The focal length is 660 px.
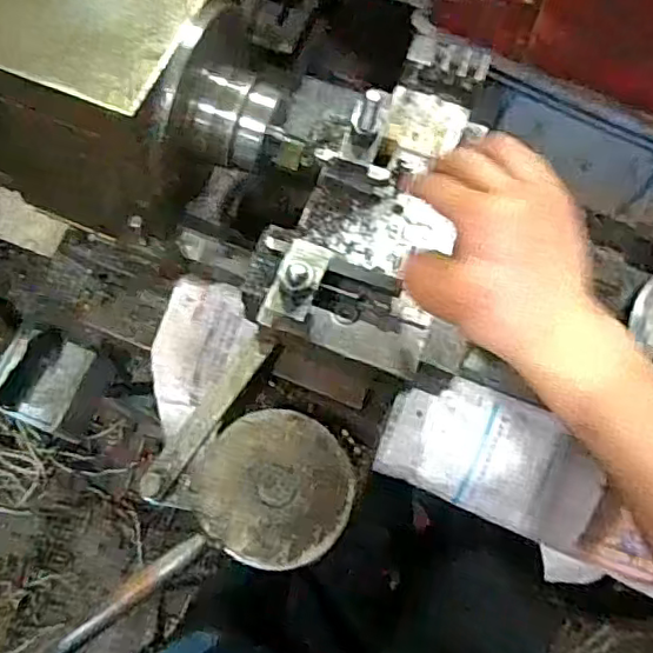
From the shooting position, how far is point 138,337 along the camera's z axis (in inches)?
26.29

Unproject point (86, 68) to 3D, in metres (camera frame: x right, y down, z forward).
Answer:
(-0.154, -0.165, 0.403)

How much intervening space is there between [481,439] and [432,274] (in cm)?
31.2

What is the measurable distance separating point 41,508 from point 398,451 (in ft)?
2.91

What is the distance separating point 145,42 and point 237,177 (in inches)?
7.94

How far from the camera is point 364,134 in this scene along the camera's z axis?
18.12 inches

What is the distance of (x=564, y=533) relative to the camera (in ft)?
2.02

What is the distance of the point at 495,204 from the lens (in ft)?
1.07

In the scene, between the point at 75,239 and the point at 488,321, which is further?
the point at 75,239

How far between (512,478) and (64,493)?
36.73 inches

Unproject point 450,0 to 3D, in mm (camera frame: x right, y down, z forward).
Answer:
(118, -312, 623)

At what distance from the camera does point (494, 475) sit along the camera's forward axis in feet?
2.02

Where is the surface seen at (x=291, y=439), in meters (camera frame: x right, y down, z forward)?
(-0.025, 0.076, 0.459)

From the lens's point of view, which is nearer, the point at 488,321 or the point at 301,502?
the point at 488,321

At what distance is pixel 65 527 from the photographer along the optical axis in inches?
49.06

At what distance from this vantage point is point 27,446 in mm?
1242

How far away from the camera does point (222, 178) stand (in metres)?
0.60

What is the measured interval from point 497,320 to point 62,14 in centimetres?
34.2

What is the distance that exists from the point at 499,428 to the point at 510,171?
0.33 meters

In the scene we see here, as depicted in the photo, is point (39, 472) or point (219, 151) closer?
point (219, 151)

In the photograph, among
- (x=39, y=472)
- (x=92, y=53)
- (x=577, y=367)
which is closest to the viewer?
(x=577, y=367)

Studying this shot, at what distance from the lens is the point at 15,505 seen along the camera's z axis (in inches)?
48.52

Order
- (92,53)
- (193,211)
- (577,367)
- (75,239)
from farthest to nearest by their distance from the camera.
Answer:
(75,239), (193,211), (92,53), (577,367)
